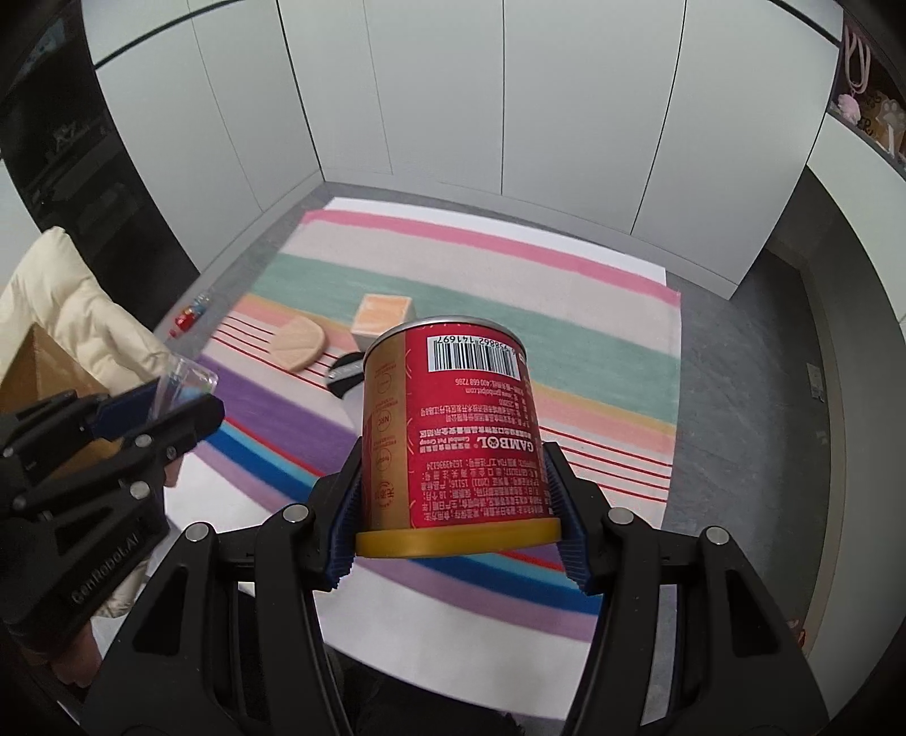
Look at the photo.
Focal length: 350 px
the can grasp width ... 0.048m
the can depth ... 0.076m
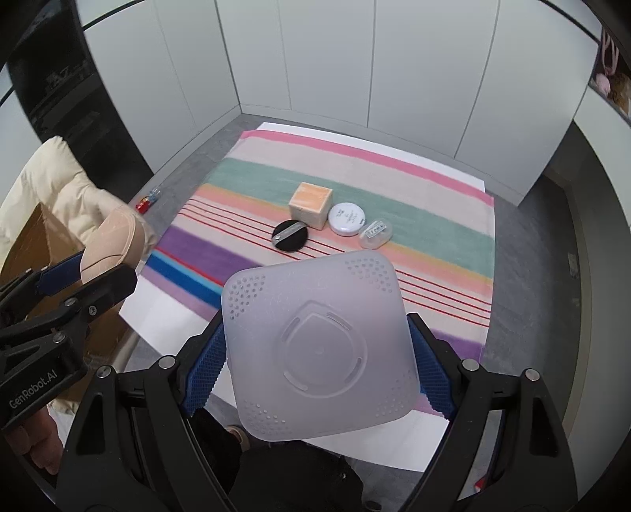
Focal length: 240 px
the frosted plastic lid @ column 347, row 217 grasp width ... 0.057m
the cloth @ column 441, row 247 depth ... 0.351m
